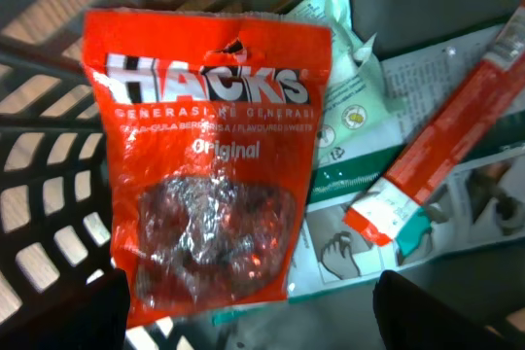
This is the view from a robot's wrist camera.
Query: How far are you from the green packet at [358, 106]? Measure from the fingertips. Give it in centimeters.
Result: 12
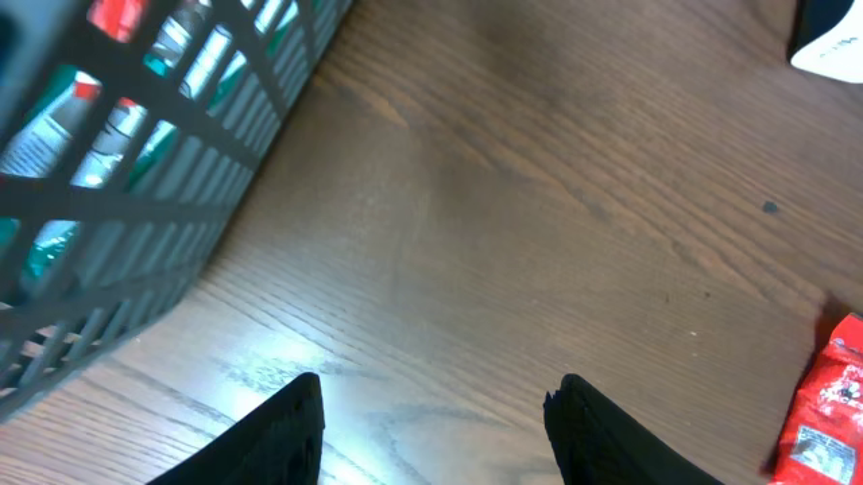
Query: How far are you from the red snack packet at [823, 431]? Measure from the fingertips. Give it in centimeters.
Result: 44
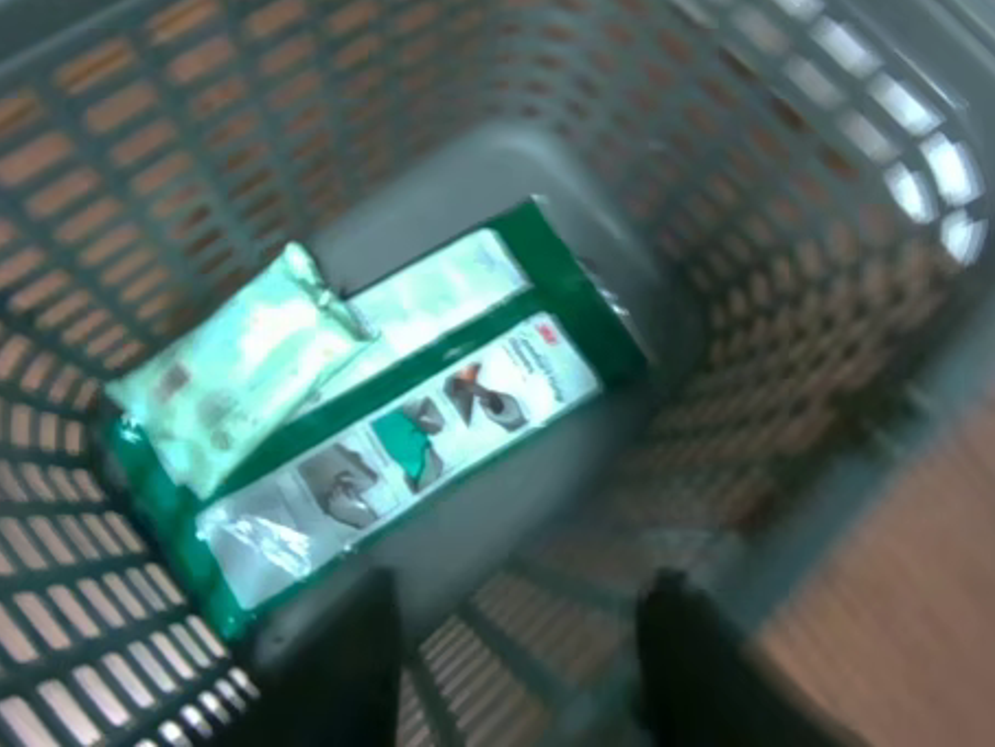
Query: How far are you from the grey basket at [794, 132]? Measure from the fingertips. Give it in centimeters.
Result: 33
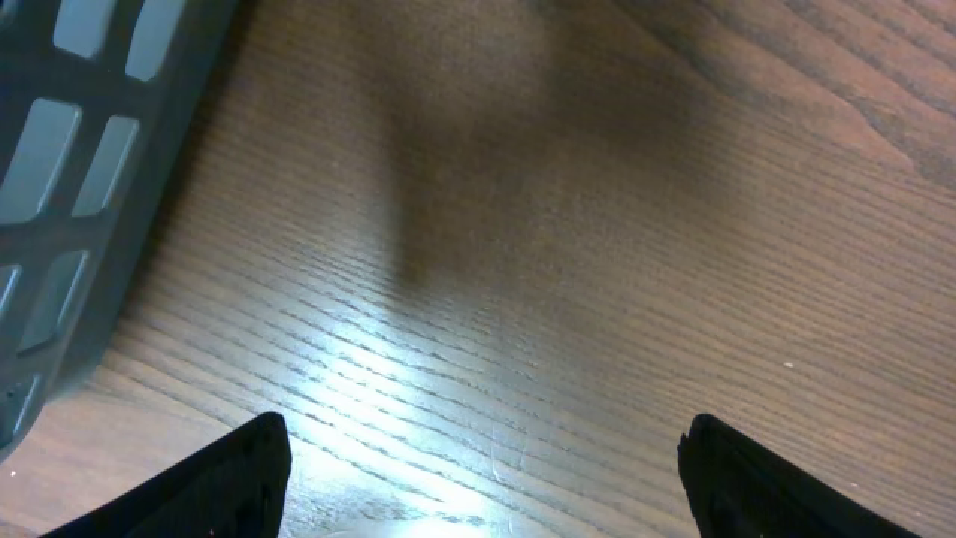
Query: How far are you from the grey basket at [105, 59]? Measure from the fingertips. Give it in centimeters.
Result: 12
